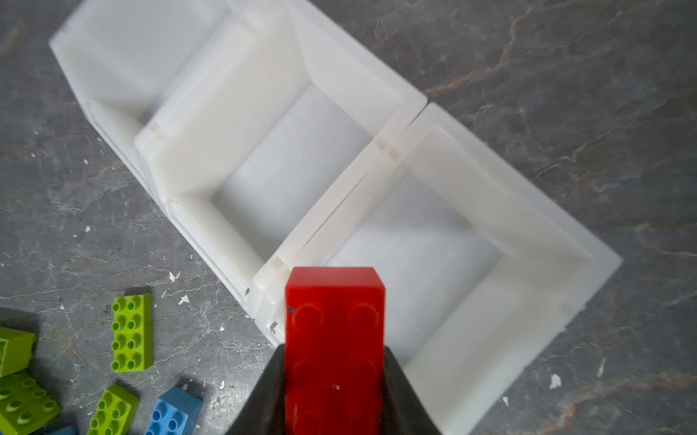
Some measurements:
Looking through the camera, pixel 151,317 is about 0.235m away.
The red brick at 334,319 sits 0.075m from the camera.
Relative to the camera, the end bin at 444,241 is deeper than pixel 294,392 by 0.126m.
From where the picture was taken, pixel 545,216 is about 0.124m away.
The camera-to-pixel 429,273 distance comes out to 0.201m.
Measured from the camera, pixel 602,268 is 0.120m away.
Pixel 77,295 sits 0.250m from the camera.
